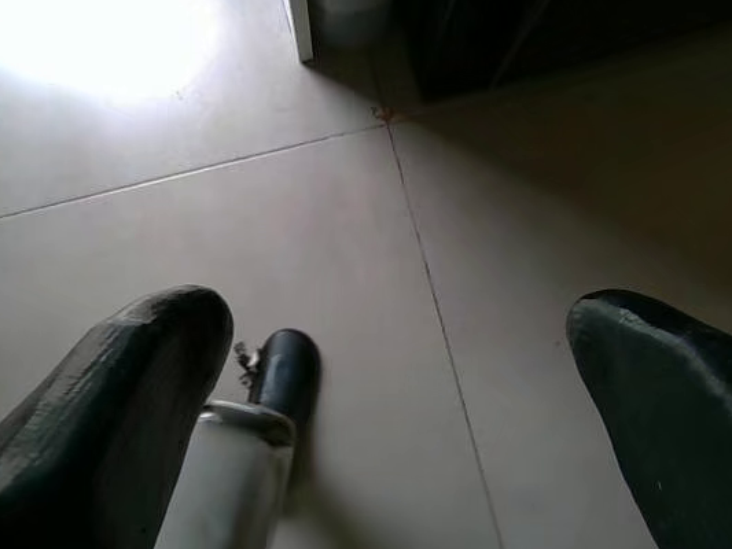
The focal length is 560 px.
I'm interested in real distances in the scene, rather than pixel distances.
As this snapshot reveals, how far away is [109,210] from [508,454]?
590mm

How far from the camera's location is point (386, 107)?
73.2 centimetres

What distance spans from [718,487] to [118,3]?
0.86 m

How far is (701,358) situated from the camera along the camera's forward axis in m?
0.07

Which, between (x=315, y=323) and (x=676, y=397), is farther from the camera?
(x=315, y=323)

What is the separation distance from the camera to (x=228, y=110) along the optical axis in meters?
0.73

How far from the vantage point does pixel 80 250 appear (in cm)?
70.6

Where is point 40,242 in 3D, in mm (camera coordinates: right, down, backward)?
(-420, -42, -706)

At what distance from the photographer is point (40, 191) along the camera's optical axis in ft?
2.34

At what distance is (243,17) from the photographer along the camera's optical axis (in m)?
0.74

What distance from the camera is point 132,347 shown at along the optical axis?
72 millimetres

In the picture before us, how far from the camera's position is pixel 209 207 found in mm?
713

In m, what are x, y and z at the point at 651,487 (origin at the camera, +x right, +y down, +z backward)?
(0.041, 0.031, -0.082)

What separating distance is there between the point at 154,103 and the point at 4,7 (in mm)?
251

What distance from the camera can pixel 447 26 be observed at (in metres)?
0.61

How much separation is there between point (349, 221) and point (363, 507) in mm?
348

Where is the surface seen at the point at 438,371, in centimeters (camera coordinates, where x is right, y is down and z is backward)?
(8.9, 11.9, -69.8)

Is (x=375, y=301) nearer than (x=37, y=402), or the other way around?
(x=37, y=402)

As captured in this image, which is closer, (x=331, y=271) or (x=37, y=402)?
(x=37, y=402)

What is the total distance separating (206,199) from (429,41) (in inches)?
13.34

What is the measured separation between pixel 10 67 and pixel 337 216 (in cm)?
48.4
